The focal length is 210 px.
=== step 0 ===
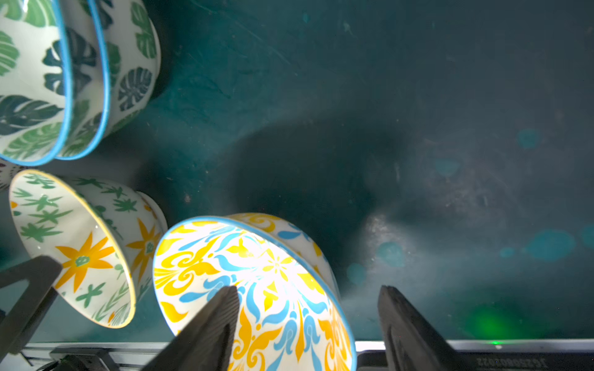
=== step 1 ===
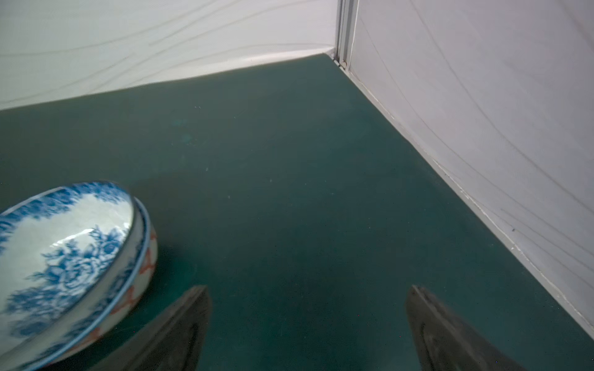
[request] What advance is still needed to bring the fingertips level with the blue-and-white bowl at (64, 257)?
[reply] 2.6in
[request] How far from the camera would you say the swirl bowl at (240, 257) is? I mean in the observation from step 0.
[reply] 5.3in
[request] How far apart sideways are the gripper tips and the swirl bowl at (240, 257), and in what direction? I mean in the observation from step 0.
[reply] Left: 1.7in
